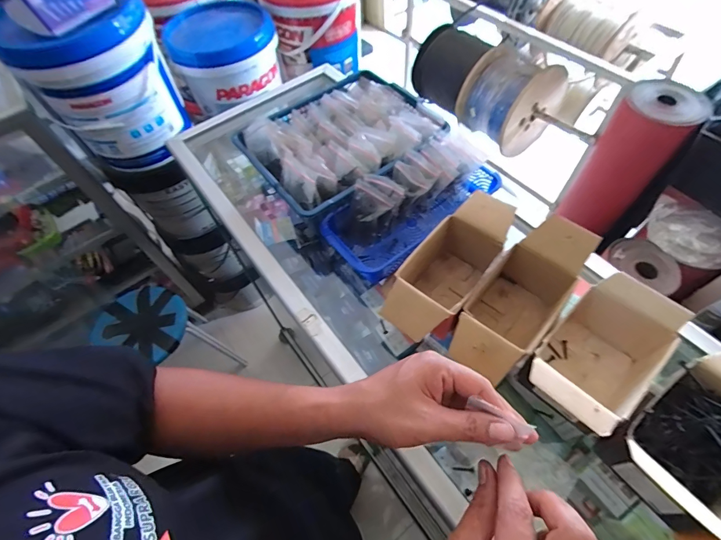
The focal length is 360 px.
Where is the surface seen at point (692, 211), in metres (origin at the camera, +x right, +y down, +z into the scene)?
(1.150, -0.204, 1.259)

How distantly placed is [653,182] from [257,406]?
1407 millimetres

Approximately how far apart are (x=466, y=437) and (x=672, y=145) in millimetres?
1243

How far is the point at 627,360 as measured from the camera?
1.435 feet

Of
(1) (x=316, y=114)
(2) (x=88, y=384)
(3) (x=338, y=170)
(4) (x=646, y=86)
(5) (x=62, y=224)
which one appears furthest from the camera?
(5) (x=62, y=224)

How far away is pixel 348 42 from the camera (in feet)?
3.801

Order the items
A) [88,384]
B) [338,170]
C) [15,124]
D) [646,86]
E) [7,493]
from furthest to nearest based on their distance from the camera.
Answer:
[646,86]
[15,124]
[338,170]
[88,384]
[7,493]

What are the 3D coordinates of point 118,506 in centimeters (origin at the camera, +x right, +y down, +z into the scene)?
(-14.5, 14.2, 21.9)

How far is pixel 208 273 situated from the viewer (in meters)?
1.414

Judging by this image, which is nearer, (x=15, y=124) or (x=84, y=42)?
(x=84, y=42)

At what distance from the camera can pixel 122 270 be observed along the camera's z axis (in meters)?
1.382

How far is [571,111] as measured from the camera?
5.939ft

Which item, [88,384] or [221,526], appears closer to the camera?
[221,526]

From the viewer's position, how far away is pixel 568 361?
1.447ft

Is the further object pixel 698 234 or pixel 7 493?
pixel 698 234

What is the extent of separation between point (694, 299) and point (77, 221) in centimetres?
219.3

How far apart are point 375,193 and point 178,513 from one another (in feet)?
1.330

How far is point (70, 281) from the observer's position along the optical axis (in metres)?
1.328

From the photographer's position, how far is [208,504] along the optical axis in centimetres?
27.4

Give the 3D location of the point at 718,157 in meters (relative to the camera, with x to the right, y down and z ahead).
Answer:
(1.155, -0.362, 1.174)

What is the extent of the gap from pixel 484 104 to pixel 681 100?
1.913 feet

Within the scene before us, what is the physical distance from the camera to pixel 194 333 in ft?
4.229

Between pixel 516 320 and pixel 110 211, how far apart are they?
54.42 inches
